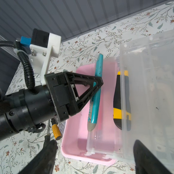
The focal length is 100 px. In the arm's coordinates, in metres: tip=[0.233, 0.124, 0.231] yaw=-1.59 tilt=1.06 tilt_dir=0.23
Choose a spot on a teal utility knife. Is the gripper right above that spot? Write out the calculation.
Teal utility knife: pixel (95, 105)
Spot straight below the gripper: (127, 149)
Offset right in the image ≈ -0.035 m
Offset up in the image ≈ 0.075 m
Image right, in the arm's axes = (cos(yaw), sin(yaw)) = (cos(-1.59), sin(-1.59)) = (-0.019, -1.000)
Image up, in the arm's axes = (-sin(yaw), cos(yaw)) = (1.000, -0.019)
Move = offset right × image right + offset up × image up = -0.035 × (-0.019, -1.000) + 0.075 × (1.000, -0.019) = (0.076, 0.034) m
Goal = tip + move = (0.233, 0.124) + (0.076, 0.034) = (0.309, 0.158) m
Distance to move = √(0.076² + 0.034²) = 0.083 m
Lined up (within 0.02 m)? 0.083 ≥ 0.02, so no
